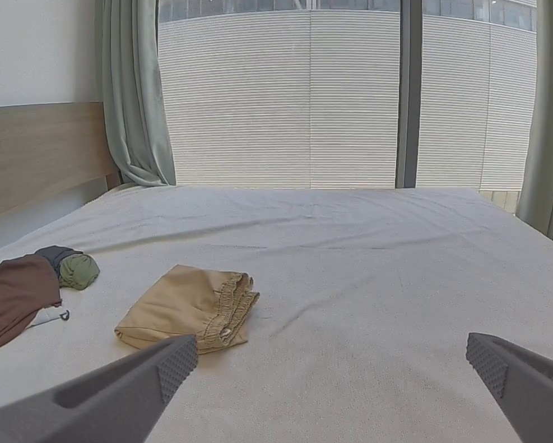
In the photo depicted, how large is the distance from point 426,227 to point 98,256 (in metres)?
1.054

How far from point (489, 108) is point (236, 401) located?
1690 mm

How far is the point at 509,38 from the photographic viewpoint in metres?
1.056

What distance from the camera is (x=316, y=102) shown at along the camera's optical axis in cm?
144.7

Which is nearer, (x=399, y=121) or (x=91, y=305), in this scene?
(x=91, y=305)

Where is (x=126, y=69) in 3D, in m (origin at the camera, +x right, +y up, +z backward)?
(-0.811, 0.762, -1.339)

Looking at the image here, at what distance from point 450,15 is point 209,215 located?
1.538 m

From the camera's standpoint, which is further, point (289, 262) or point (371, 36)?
point (371, 36)

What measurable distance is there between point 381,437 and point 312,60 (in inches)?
60.81

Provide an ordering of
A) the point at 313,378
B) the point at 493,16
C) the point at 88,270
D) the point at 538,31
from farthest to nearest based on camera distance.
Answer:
the point at 493,16, the point at 538,31, the point at 88,270, the point at 313,378

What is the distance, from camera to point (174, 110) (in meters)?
1.550

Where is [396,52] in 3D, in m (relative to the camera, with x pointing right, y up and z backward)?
(0.619, 0.896, -1.294)

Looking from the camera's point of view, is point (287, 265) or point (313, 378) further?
point (287, 265)

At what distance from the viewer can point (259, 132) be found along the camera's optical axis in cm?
153.8

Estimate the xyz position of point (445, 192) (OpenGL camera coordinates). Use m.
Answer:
(0.835, 0.133, -1.275)

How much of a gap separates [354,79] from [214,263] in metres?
1.190

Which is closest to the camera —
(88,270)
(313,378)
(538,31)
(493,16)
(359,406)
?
(359,406)

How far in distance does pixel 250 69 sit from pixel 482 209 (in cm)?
133.7

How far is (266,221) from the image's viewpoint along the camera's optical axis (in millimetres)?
1052

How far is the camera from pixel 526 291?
51.2 centimetres

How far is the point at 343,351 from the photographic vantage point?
1.521ft

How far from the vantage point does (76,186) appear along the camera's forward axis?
4.296 ft

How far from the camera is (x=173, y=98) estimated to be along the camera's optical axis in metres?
1.528
